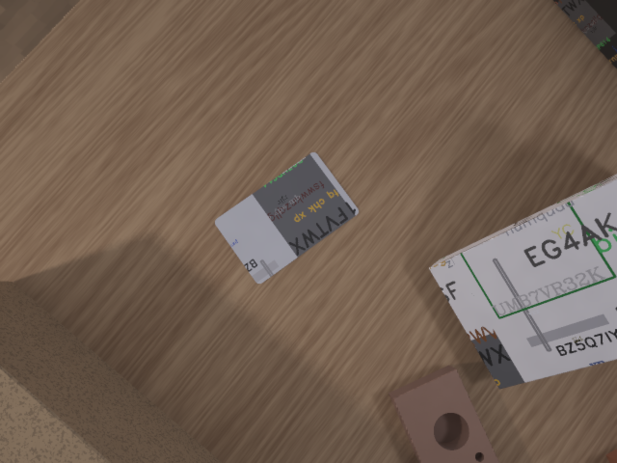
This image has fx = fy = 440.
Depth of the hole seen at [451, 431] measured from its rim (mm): 13 mm
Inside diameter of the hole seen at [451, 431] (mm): 22 mm
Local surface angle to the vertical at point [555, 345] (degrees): 50°
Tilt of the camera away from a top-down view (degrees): 7°
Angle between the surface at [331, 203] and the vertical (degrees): 90°
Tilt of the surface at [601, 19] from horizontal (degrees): 90°
